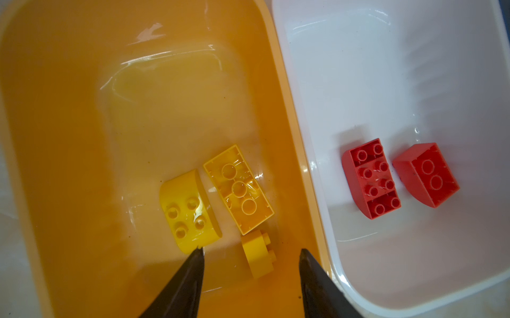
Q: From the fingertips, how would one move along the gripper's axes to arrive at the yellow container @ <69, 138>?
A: 5.2 inches to the left, 1.6 inches up and 2.4 inches forward
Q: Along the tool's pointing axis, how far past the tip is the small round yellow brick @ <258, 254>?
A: 1.7 inches
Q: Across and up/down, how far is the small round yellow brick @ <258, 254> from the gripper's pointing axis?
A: 0.3 inches to the right and 2.2 inches down
